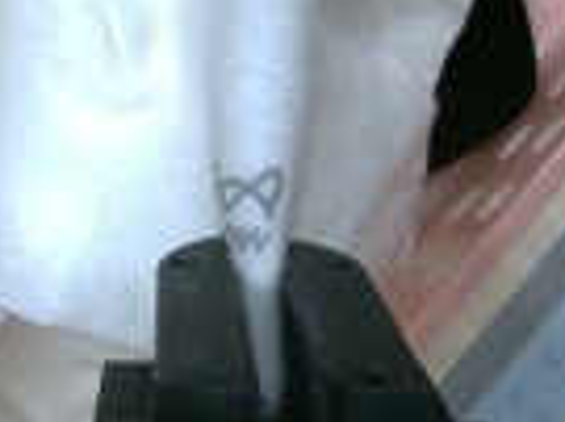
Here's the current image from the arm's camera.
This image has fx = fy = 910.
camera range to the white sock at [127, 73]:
12.5 cm
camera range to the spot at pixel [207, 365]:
8.0 cm
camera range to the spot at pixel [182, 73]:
12.1 cm
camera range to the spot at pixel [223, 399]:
7.7 cm
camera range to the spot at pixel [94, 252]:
12.4 cm
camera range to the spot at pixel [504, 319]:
12.2 cm
